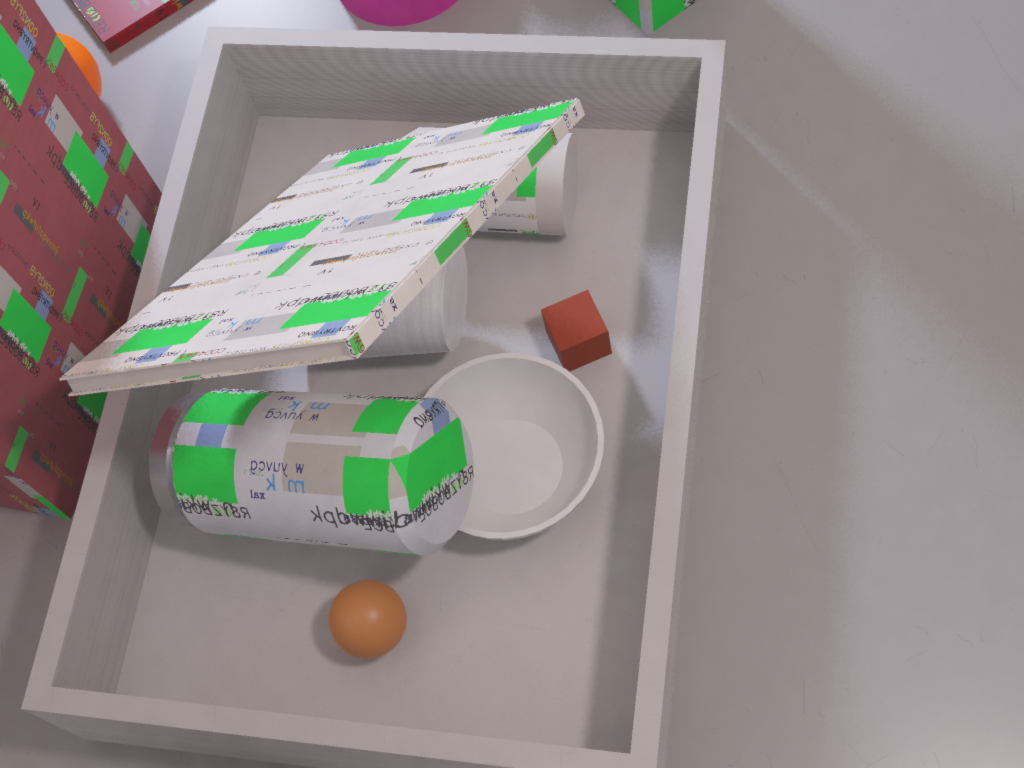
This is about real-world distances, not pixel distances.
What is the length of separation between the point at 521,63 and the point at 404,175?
0.14m

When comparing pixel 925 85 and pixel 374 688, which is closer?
pixel 374 688

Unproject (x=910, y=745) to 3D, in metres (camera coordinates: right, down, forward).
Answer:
(0.192, 0.174, 0.689)

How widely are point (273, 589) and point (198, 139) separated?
0.838 feet

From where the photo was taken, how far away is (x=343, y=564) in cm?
76.3

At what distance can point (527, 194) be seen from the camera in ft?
2.58

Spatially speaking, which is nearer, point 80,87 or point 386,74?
point 80,87

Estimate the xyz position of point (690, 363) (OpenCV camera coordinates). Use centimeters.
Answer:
(8.8, -1.0, 70.6)

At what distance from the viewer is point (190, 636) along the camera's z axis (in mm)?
758

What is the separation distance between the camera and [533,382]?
0.77 metres

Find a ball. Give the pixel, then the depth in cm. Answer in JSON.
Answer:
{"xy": [367, 619], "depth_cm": 70.9}

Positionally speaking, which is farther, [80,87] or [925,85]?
[925,85]

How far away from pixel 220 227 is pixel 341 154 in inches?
3.84

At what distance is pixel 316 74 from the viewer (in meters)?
0.85

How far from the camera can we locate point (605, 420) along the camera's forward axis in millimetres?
778

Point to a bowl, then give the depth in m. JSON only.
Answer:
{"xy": [523, 441], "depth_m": 0.775}

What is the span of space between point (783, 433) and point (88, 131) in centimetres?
40.2

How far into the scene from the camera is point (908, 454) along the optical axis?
0.75 meters

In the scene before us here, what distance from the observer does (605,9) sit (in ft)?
2.94
